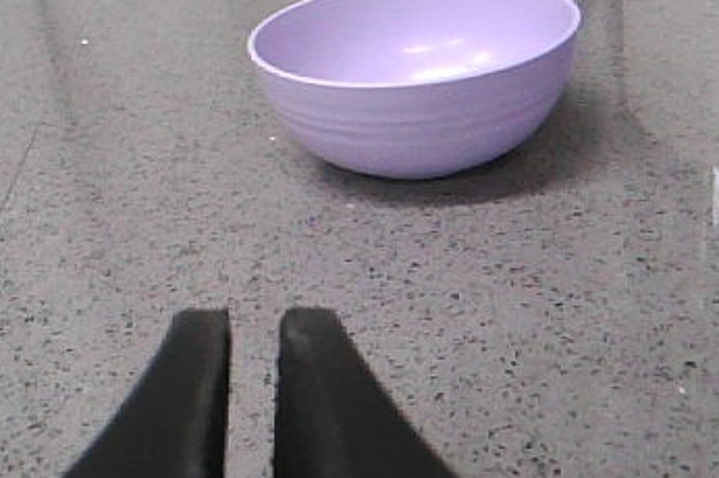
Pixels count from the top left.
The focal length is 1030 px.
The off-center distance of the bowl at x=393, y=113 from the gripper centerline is 5.2 centimeters right.
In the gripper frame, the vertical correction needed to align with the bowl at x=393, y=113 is 5.7 centimeters down.
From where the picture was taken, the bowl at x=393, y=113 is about 36.9 centimeters away.
